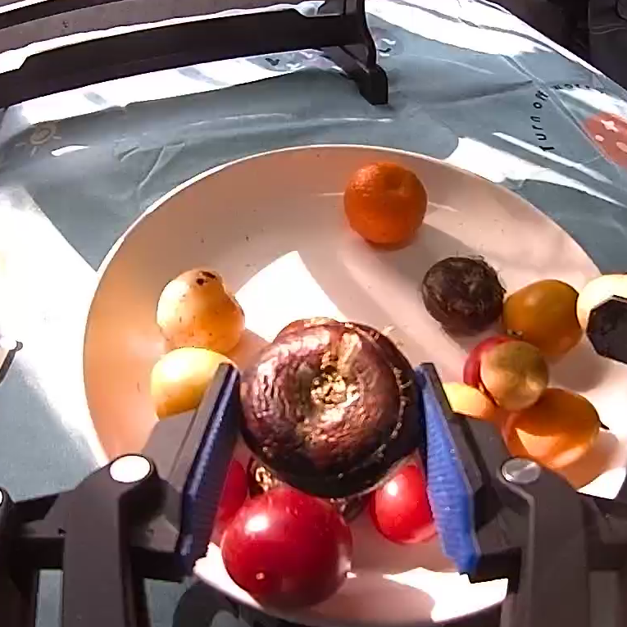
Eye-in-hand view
If this image were displayed mirrored, would the dark wrinkled fruit at [462, 293] show up on the left or right half? left
With the camera turning leftward, would whatever is at the centre of the current view leave the shot later or earlier than the dark wrinkled fruit at [462, 293]? later
